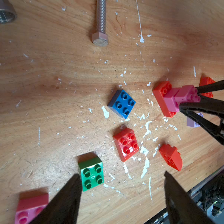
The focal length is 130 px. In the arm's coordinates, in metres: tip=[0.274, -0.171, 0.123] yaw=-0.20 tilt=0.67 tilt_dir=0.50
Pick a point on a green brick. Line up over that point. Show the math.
Green brick: pixel (92, 174)
Where the gripper would land: (83, 141)
Gap right in the picture ≈ 0.006 m
Gap up in the picture ≈ -0.040 m
Picture right, in the arm's axes = (cos(yaw), sin(yaw)) = (cos(-0.20), sin(-0.20)) = (0.980, -0.199)
Picture up, in the arm's axes = (-sin(yaw), cos(yaw)) = (0.199, 0.980)
Move = gap right × picture right + gap up × picture up = 0.006 × (0.980, -0.199) + (-0.040) × (0.199, 0.980) = (-0.002, -0.040) m
Goal = tip + move = (0.274, -0.171) + (-0.002, -0.040) = (0.272, -0.211) m
Length of the move = √((-0.002)² + (-0.040)²) = 0.040 m
Already lined up (within 0.02 m)? 0.040 ≥ 0.02, so no
